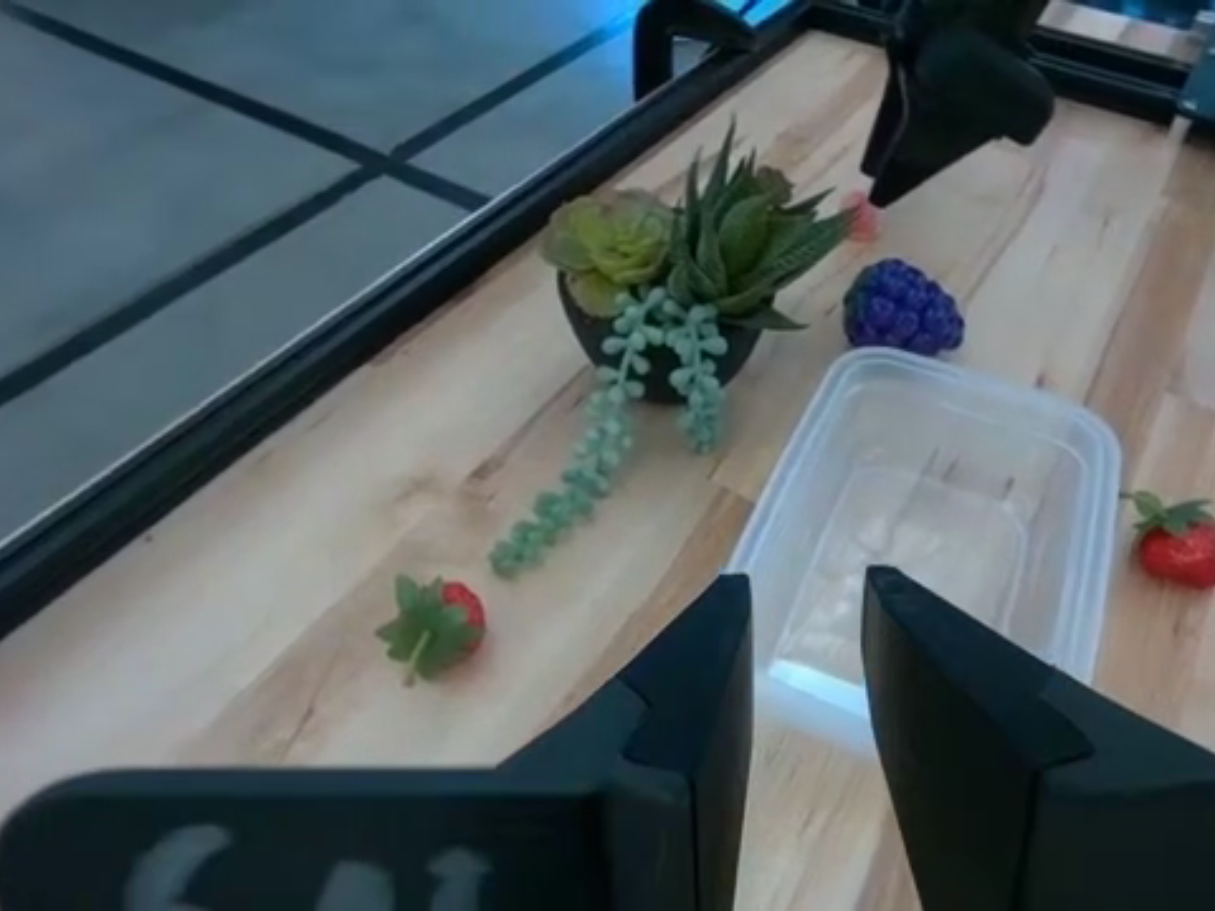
Question: Which horizontal direction does the strawberry seen at (1178, 547) take toward the succulent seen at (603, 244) in this image, right or left?
Answer: Left.

Question: Toward the tupperware seen at (947, 469), how far does the succulent seen at (603, 244) need to go in each camera direction: left/right, up/down, forward/back? Report lengths in centimetres.
Answer: Right: 15.8 cm / down: 10.0 cm / forward: 1.8 cm.

Question: Direction in the image for moving the strawberry seen at (1178, 547) to the succulent? Answer up or down.
Answer: Up.

Question: Considering only width, is the succulent too wide to pass between fingers opened to 4 cm? Return a boolean.
Answer: True

